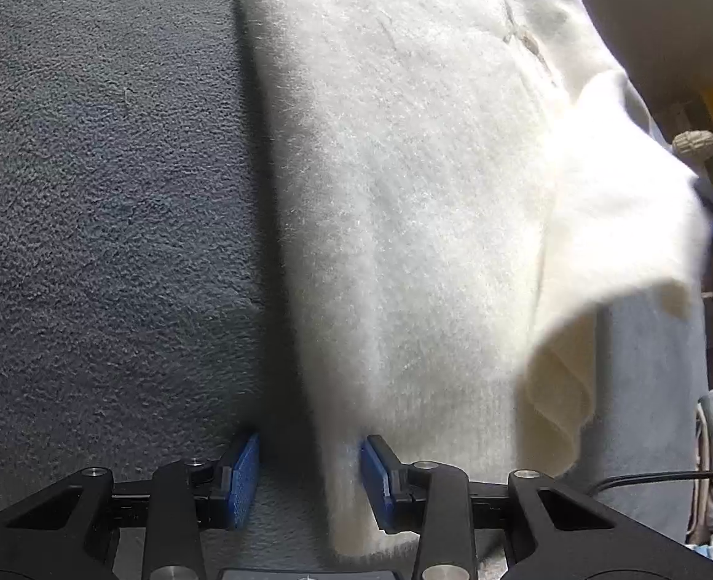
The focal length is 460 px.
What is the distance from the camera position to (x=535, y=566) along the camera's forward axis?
6.3 cm

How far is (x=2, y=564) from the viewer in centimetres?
4.8

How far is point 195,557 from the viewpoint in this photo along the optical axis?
0.064 m

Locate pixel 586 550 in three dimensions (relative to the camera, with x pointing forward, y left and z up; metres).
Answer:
(0.066, -0.044, -0.045)

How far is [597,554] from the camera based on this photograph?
0.064 metres

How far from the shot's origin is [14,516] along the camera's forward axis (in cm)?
6.3

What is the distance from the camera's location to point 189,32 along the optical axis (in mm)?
154

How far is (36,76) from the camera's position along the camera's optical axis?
0.114 meters

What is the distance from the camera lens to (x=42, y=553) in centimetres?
5.5

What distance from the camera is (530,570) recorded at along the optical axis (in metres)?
0.062
